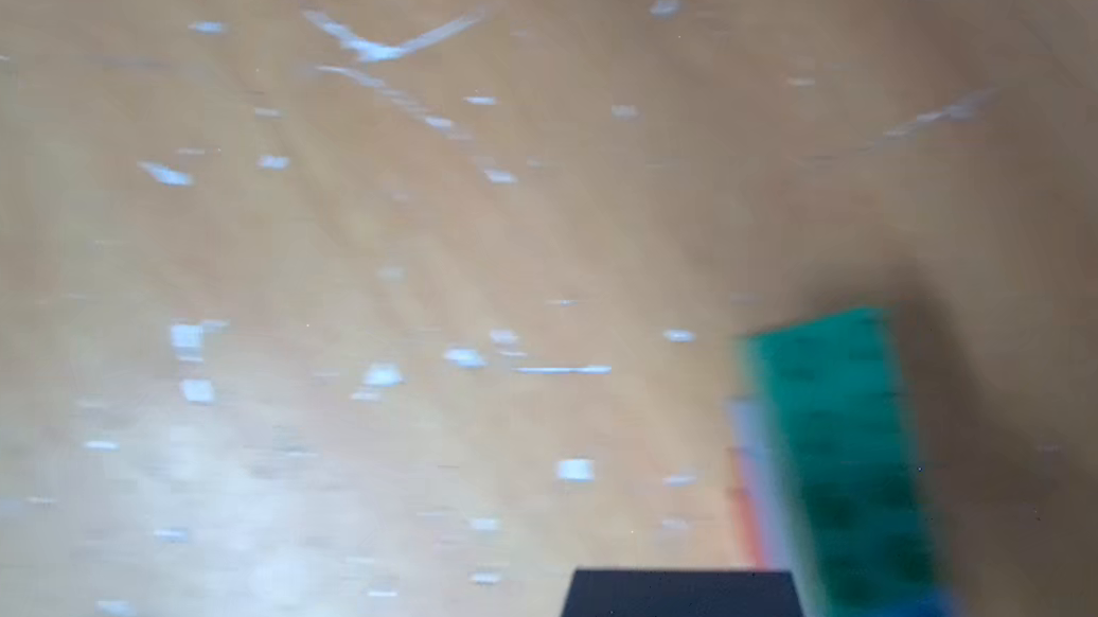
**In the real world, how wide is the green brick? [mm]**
32 mm

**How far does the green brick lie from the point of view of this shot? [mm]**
169 mm

